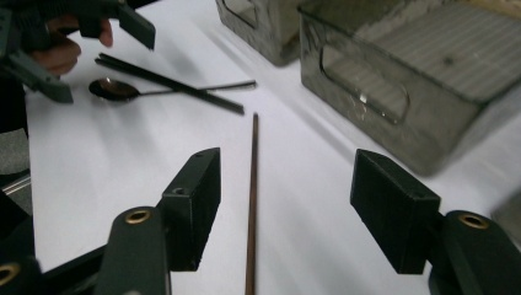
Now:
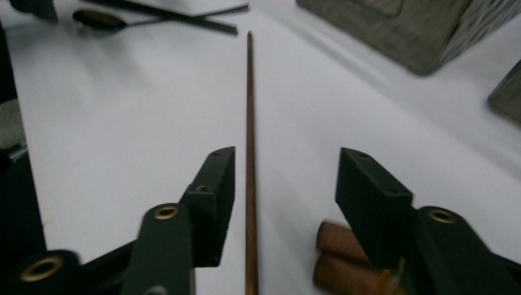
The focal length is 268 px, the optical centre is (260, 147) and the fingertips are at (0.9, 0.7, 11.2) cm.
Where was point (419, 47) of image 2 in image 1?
[422, 144]
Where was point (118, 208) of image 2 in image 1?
out of view
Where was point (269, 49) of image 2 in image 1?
[274, 134]
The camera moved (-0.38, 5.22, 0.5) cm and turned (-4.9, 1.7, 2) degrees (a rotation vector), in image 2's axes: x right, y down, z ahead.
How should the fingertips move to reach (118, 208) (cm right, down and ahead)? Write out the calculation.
Same point in image 1: out of view, so can't triangulate
Depth ≈ 17.2 cm
Right of the camera = (x - centre x) · depth / focal length = (118 - 260) · 17.2 / 268 = -9.1 cm
Down from the camera = (y - centre y) · depth / focal length = (208 - 147) · 17.2 / 268 = 3.9 cm
Offset = (right, down, depth) - fingertips = (-9.1, 3.9, 17.2) - (0.9, 0.7, 11.2) = (-10.0, 3.2, 6.0) cm
Between the fingers? no
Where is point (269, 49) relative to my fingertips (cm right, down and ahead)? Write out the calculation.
Same point in image 1: (274, 134)
Lens distortion: small
Without the rotation = (274, 134) rotated by (4.9, -1.7, -2) degrees = (265, 111)
Parallax in y = 111 - 49 = 62 px
Pixels from centre = 111 - 147 = -36 px
Depth = (focal length · move down - pixels from centre · move ahead) / parallax = (268 · 5.22 - (-36) · 0.5) / 62 = (1398.96 - (-18)) / 62 = 1416.96 / 62 = 22.9 cm
Right of the camera = (x - centre x) · depth / focal length = (269 - 260) · 22.9 / 268 = 0.8 cm
Down from the camera = (y - centre y) · depth / focal length = (49 - 147) · 22.9 / 268 = -8.4 cm
Offset = (right, down, depth) - fingertips = (0.8, -8.4, 22.9) - (0.9, 0.7, 11.2) = (-0.1, -9.1, 11.7) cm
Between the fingers? no
